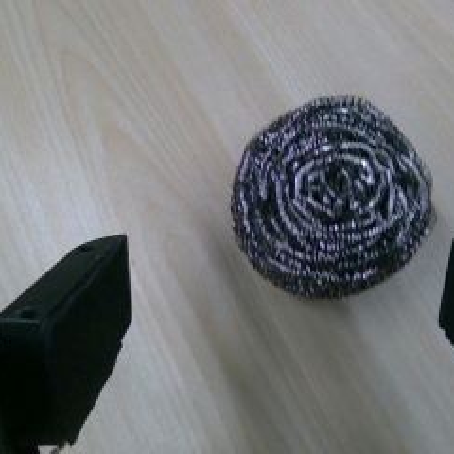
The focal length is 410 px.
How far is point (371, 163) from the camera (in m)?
0.111
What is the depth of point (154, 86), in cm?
16.7
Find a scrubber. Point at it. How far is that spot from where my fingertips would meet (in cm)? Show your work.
Where the fingertips would meet: at (277, 258), depth ≈ 11.2 cm
Scrubber: at (333, 195), depth ≈ 11.0 cm
Ahead = object depth - fingertip depth = 11.0 - 11.2 = -0.2 cm
Right of the fingertips ≈ 1.5 cm
Down from the fingertips ≈ -1.7 cm
Distance = √(ahead² + right² + down²) = √((-0.2)² + 1.5² + (-1.7)²) = 2.3 cm
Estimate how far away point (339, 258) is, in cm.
10.9
